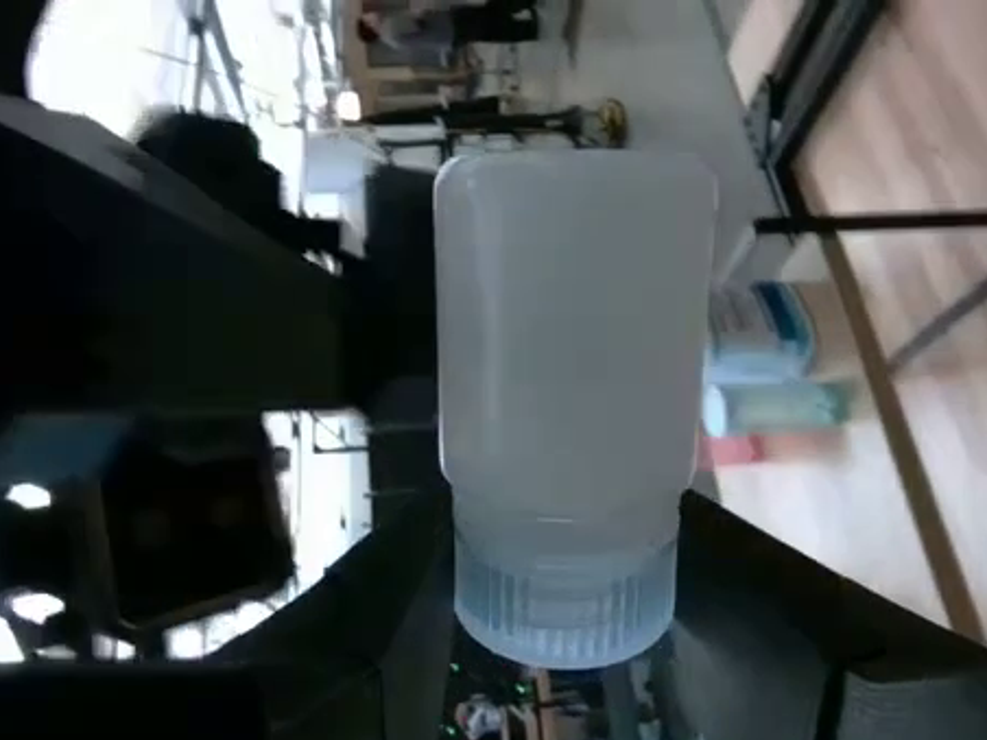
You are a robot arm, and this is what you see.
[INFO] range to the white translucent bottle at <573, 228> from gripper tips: 5 cm
